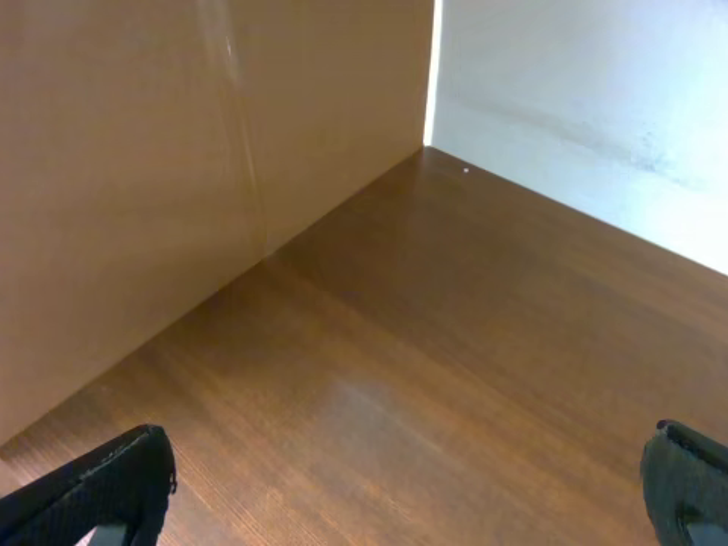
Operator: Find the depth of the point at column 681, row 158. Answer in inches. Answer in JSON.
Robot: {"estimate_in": 26.5}
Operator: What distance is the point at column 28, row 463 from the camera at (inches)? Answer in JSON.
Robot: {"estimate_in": 20.8}
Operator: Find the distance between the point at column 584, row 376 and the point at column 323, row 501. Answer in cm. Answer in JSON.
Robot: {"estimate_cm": 34.4}
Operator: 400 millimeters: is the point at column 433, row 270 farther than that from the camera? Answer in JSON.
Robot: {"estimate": true}
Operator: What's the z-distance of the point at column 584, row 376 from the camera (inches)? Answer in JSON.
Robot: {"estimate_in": 23.3}
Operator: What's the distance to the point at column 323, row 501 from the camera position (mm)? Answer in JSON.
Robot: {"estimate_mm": 493}
